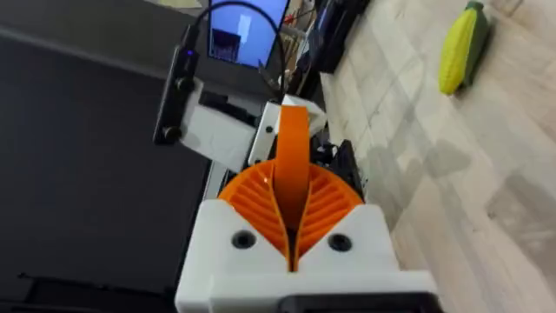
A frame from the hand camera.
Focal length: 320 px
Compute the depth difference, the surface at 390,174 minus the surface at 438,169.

About 0.09 m further away.

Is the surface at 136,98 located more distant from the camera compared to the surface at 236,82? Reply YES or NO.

NO

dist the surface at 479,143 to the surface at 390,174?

Estimated: 0.15 m.

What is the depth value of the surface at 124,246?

About 2.46 m.

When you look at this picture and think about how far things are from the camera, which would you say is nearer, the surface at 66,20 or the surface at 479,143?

It's the surface at 479,143.

